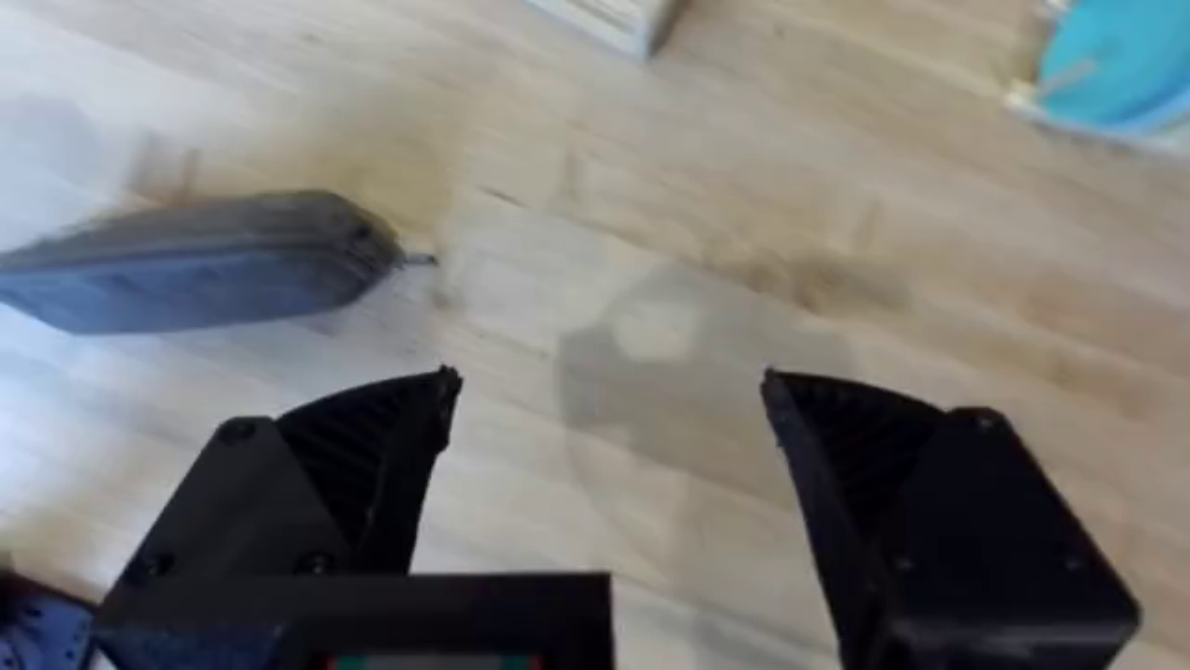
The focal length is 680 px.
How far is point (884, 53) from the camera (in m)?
0.463
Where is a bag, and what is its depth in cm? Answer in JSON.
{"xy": [196, 265], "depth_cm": 38.5}
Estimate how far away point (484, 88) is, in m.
0.470
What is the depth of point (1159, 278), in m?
0.466
